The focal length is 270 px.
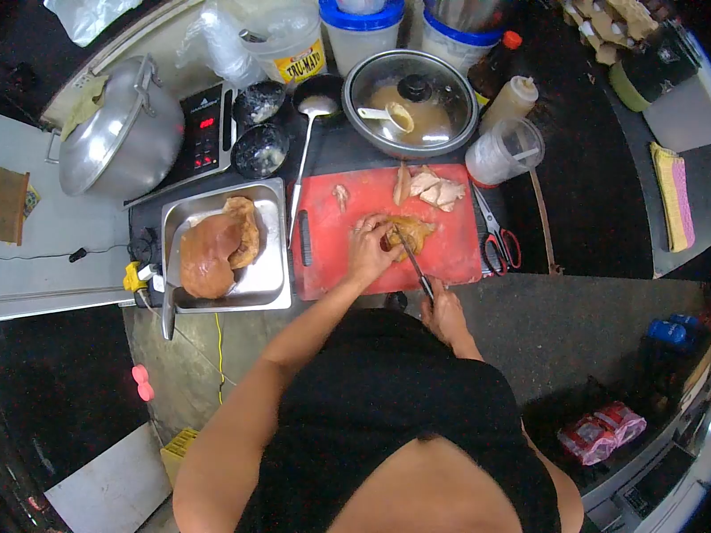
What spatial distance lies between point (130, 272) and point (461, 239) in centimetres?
82.5

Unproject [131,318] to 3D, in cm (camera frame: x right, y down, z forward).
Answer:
(-156.2, 34.9, 140.1)

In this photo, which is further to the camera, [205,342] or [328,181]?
[205,342]

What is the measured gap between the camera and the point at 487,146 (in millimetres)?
417

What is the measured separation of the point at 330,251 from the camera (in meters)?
0.562

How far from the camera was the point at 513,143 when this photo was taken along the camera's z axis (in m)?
0.470

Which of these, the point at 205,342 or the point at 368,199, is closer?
the point at 368,199

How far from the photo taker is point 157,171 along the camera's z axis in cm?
48.9

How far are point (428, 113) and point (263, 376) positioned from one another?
0.656 metres

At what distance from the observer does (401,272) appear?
0.547 meters

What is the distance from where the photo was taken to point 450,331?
0.415 meters

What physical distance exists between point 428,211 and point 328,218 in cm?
20.7

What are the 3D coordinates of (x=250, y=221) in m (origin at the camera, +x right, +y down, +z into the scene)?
(-0.224, -0.098, 0.549)

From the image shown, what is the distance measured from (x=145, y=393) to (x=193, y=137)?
6.112ft

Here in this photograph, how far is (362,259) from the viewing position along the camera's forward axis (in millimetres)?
460

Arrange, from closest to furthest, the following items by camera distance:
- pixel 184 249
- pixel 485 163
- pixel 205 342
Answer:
1. pixel 485 163
2. pixel 184 249
3. pixel 205 342

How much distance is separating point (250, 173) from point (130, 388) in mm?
2010

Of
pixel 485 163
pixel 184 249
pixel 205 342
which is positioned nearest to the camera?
pixel 485 163

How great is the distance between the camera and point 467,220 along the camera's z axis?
1.786 ft

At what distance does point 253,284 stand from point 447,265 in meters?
0.420

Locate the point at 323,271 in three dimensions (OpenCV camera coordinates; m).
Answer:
(-0.066, 0.011, 0.559)

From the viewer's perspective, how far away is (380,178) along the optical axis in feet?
1.816
